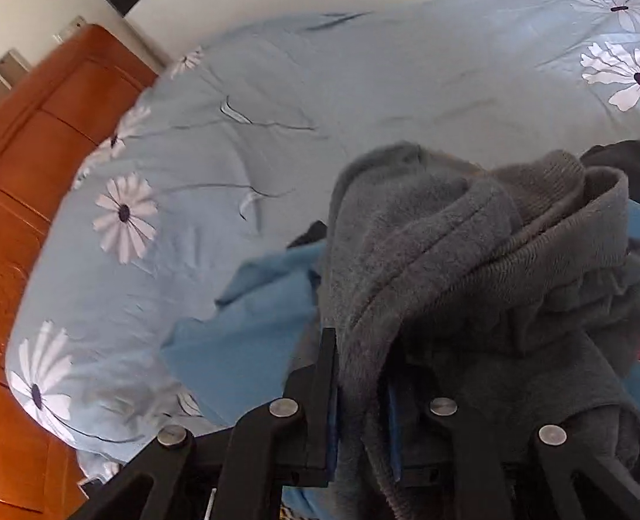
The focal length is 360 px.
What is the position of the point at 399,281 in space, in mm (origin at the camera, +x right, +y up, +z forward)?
(21, -6, 95)

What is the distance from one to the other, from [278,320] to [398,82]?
0.55 metres

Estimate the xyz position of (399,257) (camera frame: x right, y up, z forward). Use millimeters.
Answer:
(22, 1, 98)

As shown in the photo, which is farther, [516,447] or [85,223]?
[85,223]

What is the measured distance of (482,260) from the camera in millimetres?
96

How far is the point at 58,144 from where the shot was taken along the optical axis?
641 mm

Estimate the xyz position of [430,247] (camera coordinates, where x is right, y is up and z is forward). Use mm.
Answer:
(31, 3, 97)

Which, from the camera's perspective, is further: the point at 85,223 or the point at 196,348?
the point at 85,223

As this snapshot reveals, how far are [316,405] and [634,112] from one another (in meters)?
0.54

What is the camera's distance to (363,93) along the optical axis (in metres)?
0.62

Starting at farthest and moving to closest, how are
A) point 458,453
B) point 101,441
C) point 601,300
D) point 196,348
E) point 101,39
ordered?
1. point 101,39
2. point 101,441
3. point 196,348
4. point 601,300
5. point 458,453

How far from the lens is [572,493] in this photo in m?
0.04

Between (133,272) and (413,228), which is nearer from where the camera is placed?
(413,228)

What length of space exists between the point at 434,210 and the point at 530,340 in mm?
61

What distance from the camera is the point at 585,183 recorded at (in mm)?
115

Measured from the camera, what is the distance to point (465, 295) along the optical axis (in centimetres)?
9.9

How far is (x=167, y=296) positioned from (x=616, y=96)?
72.4 centimetres

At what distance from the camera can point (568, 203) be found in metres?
0.11

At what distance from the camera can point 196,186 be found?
1.837ft

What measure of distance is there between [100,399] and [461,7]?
1.06m

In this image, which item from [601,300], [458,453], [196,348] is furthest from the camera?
[196,348]

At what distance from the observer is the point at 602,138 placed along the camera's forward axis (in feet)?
1.11

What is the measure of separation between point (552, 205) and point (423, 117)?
0.47 m
